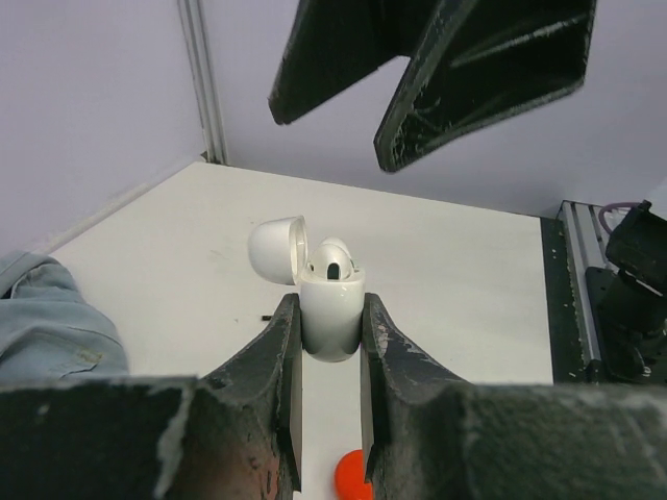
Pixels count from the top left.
### Let me know whether the spot at (46, 260) is farther from the camera than 35 cm.
[A] No
[B] Yes
B

### Let me know whether the spot at (189, 142) is farther from the camera than 50 cm.
[A] Yes
[B] No
A

### Let me know whether the spot at (565, 249) is farther from the camera than 30 cm.
[A] Yes
[B] No
A

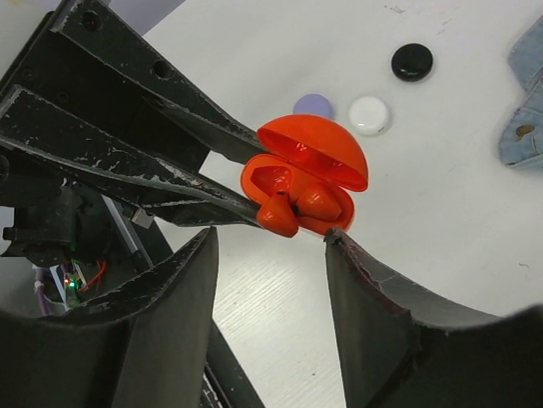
### Let me know whether the spot at (224, 396) is farther from the camera than 19 cm.
[A] Yes
[B] No
A

### Let me know whether the spot at (220, 139) is farther from the camera than 7.9 cm.
[A] No
[B] Yes
B

### Let me know whether the spot at (164, 141) is farther from the camera than 50 cm.
[A] No
[B] Yes
A

